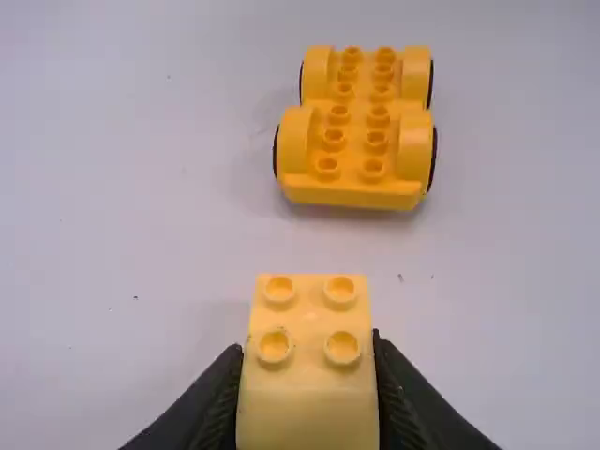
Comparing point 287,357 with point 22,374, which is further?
point 22,374

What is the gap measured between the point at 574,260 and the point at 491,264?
29 millimetres

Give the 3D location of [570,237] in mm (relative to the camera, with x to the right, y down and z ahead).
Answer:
(97, 3, 134)

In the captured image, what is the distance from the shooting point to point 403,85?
0.157 metres

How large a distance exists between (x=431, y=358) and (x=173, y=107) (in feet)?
0.602

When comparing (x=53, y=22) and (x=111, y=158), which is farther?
(x=53, y=22)

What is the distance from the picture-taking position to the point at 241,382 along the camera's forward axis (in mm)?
85

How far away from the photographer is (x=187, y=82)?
22.1 cm

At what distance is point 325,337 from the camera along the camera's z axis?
9.2 centimetres

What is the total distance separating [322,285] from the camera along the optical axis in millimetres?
102

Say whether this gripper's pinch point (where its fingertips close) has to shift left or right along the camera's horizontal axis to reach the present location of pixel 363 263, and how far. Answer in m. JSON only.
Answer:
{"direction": "right", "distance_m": 0.020}

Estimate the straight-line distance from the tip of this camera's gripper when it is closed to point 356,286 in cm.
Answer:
2.3

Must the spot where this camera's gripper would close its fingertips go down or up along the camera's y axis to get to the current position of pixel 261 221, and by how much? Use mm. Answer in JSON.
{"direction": "up", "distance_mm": 37}

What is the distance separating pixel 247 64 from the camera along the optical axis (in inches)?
8.95

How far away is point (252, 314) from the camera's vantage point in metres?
0.098

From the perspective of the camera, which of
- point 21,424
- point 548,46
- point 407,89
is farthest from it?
point 548,46

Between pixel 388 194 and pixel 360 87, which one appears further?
pixel 360 87

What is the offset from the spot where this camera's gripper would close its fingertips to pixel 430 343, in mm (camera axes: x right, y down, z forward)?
(38, 2, 21)

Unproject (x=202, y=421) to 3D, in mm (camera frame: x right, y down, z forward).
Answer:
(-17, 32, 60)

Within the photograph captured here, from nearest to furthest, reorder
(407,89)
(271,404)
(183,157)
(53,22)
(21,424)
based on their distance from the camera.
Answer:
(271,404) → (21,424) → (407,89) → (183,157) → (53,22)

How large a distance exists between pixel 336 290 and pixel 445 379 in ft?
0.146

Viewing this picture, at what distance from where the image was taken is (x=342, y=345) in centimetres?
8.9

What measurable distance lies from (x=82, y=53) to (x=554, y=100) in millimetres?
299

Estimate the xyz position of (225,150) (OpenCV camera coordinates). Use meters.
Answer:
(-0.041, -0.038, 0.180)

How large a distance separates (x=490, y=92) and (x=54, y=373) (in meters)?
0.226

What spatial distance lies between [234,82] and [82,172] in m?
0.097

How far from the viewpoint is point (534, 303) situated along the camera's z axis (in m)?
0.120
